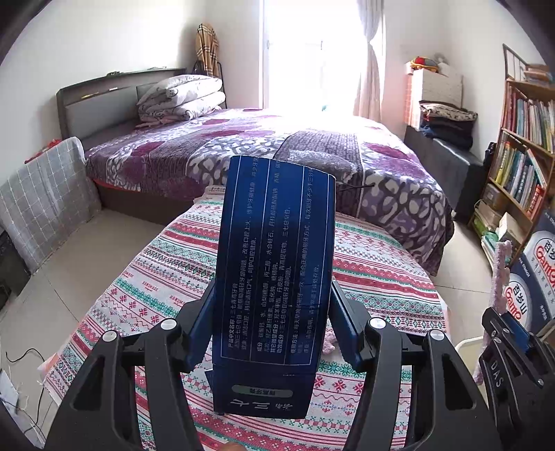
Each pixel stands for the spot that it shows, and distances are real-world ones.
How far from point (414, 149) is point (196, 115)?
202.9cm

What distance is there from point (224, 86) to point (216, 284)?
2.96m

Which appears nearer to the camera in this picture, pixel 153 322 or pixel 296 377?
pixel 296 377

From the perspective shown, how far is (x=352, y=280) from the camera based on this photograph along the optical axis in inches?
13.71

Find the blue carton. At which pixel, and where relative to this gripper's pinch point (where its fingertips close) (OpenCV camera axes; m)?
(276, 278), offset (0.002, -0.012, -0.031)

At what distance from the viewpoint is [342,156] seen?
1.987 ft

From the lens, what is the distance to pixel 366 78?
1.72 meters

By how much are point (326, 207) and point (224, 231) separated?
0.172 ft

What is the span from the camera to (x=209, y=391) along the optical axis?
203 millimetres

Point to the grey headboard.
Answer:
[101, 104]

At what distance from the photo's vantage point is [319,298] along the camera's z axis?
9.9cm

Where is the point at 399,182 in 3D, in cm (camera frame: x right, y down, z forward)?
(34.0, -12.9, 49.8)

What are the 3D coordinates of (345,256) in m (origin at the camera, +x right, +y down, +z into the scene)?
(0.136, 0.051, 0.388)

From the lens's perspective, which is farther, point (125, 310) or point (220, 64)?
point (220, 64)

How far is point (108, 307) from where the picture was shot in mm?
275

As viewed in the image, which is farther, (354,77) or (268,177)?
(354,77)

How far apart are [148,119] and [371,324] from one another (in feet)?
6.52

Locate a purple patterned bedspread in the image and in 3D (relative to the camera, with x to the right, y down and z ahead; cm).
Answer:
(278, 153), at (1.4, -22.9, 61.1)

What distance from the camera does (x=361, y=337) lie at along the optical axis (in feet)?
0.23

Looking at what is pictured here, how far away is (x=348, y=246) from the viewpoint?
0.41 m
